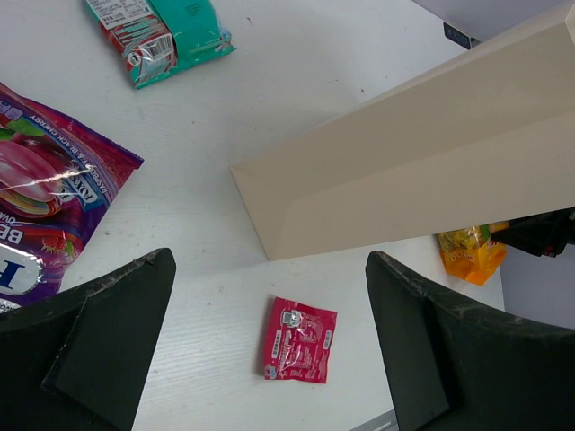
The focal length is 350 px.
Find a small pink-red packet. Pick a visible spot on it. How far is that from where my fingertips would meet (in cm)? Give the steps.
Where the fingertips would meet: at (267, 258), depth ≈ 14.9 cm
Small pink-red packet: at (299, 340), depth ≈ 41.9 cm
Ahead = object depth - fingertip depth = 41.9 - 14.9 = 27.0 cm
Right of the fingertips ≈ 2.8 cm
Down from the fingertips ≈ 12.8 cm
Distance = √(ahead² + right² + down²) = √(27.0² + 2.8² + 12.8²) = 30.0 cm
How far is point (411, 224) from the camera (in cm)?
25.4
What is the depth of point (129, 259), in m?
0.328
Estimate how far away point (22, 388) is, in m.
0.066
